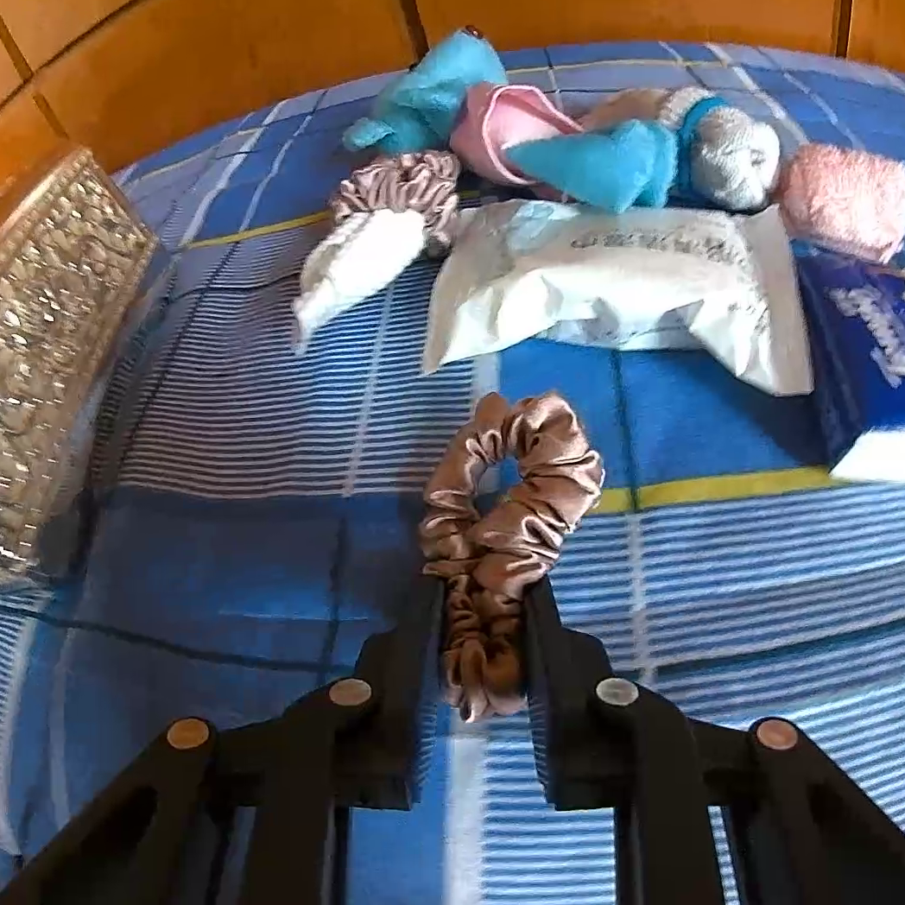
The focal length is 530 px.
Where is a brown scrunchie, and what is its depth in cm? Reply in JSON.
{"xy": [484, 560], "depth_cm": 11.0}
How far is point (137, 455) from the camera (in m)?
0.17
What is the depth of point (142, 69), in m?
0.32
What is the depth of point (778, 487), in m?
0.13
